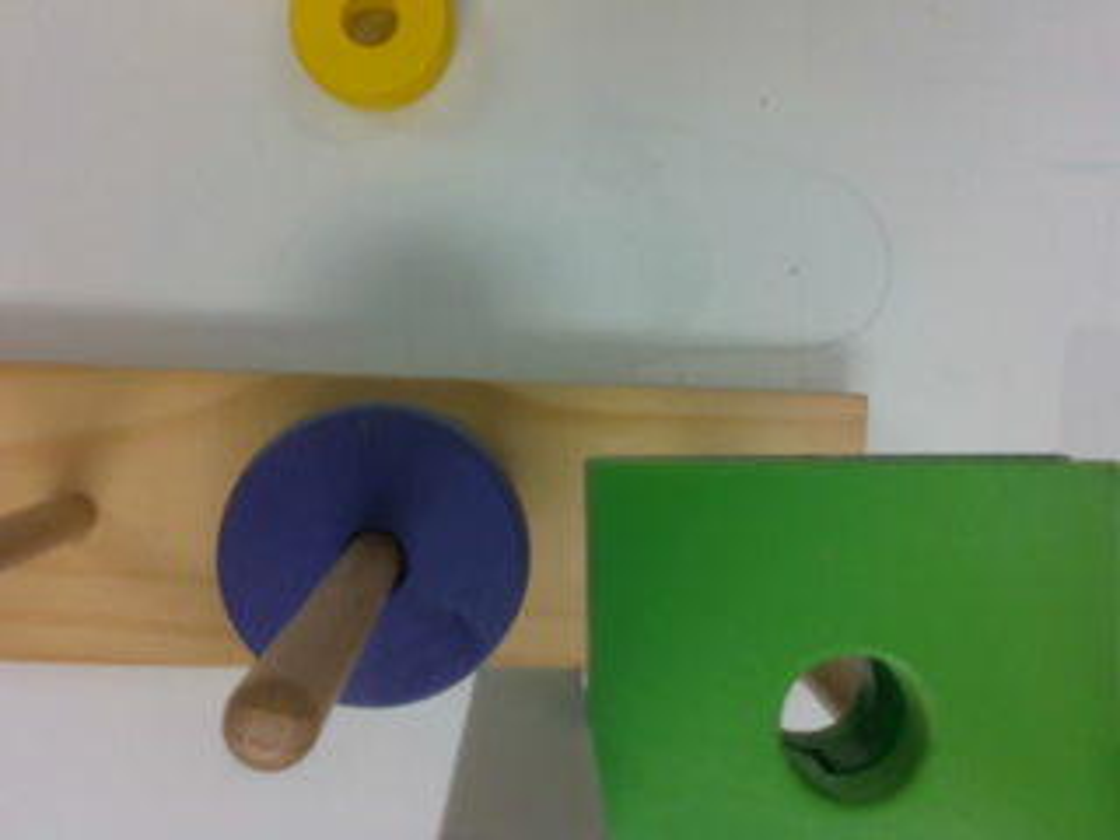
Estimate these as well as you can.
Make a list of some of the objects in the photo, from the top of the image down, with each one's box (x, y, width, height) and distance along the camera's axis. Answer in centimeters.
1. yellow wooden ring: [290, 0, 165, 108]; 31.1 cm
2. wooden peg board: [0, 368, 868, 297]; 31.5 cm
3. blue wooden disc: [217, 402, 311, 305]; 26.7 cm

